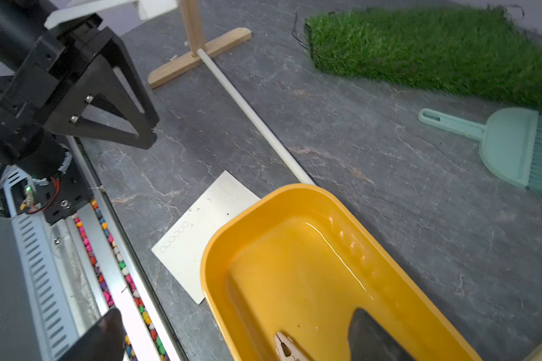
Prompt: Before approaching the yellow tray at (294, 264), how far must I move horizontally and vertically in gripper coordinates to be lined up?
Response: right by 70 millimetres / down by 149 millimetres

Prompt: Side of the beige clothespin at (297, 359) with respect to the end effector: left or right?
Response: right

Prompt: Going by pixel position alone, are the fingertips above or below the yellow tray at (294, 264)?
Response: below

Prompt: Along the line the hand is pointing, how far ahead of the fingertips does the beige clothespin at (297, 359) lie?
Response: 105 millimetres

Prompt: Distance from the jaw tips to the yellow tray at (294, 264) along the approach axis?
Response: 181 millimetres

